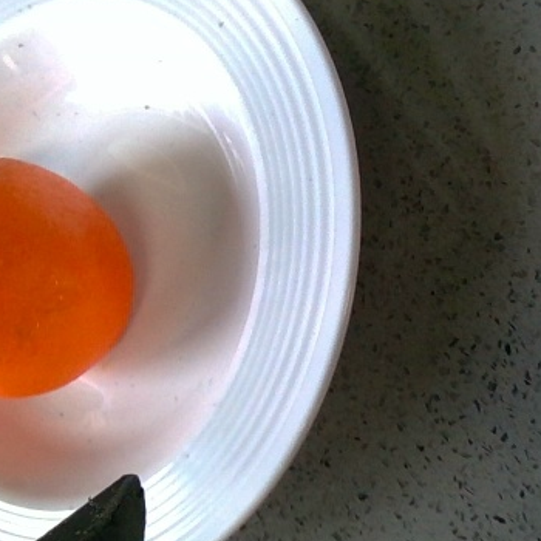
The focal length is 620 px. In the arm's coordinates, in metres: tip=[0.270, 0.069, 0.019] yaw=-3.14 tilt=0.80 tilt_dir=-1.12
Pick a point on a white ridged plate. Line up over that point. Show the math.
White ridged plate: pixel (183, 96)
Where the gripper would land: (492, 486)
Error right in the image ≈ -0.091 m
Error up in the image ≈ 0.123 m
Image right, in the arm's axes = (cos(yaw), sin(yaw)) = (cos(-3.14), sin(-3.14)) = (-1.000, -0.002)
Image up, in the arm's axes = (-sin(yaw), cos(yaw)) = (0.002, -1.000)
Move = error right · image right + error up · image up = -0.091 · (-1.000, -0.002) + 0.123 · (0.002, -1.000) = (0.091, -0.123) m
Goal = tip + move = (0.270, 0.069) + (0.091, -0.123) = (0.361, -0.054) m
Length of the move = √(0.091² + (-0.123)²) = 0.153 m
Lined up to begin with (within 0.02 m)? 0.153 ≥ 0.02, so no
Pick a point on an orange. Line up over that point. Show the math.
Orange: pixel (0, 280)
Where the gripper would land: (492, 486)
Error right in the image ≈ -0.118 m
Error up in the image ≈ 0.053 m
Image right, in the arm's axes = (cos(yaw), sin(yaw)) = (cos(-3.14), sin(-3.14)) = (-1.000, -0.002)
Image up, in the arm's axes = (-sin(yaw), cos(yaw)) = (0.002, -1.000)
Move = error right · image right + error up · image up = -0.118 · (-1.000, -0.002) + 0.053 · (0.002, -1.000) = (0.118, -0.053) m
Goal = tip + move = (0.270, 0.069) + (0.118, -0.053) = (0.388, 0.016) m
Length of the move = √(0.118² + (-0.053)²) = 0.129 m
Lined up to begin with (within 0.02 m)? 0.129 ≥ 0.02, so no
